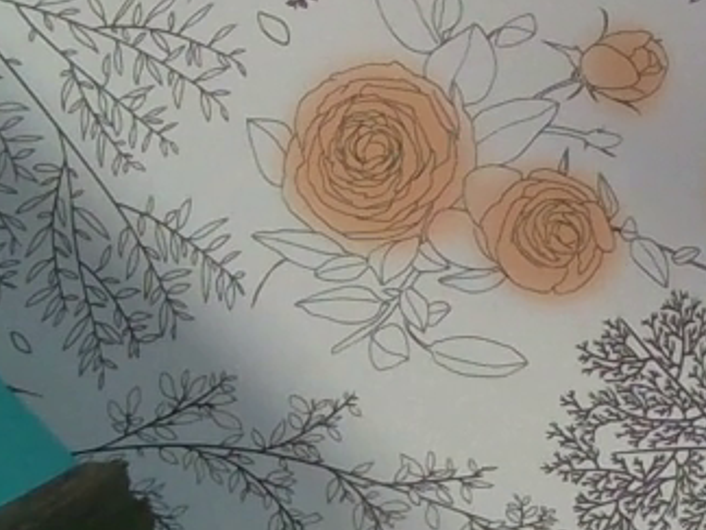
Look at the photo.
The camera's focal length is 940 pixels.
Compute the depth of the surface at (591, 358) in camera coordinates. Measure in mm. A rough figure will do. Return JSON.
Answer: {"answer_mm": 196}
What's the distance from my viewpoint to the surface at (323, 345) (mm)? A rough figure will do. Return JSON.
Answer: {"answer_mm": 207}
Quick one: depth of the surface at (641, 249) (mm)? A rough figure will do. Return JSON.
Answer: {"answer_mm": 195}
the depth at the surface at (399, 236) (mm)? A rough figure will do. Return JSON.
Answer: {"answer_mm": 205}
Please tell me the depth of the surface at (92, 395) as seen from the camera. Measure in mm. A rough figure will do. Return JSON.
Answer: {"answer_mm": 216}
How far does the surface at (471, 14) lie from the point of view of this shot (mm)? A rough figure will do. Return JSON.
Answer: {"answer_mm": 202}
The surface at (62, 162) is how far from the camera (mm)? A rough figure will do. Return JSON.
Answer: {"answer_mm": 218}
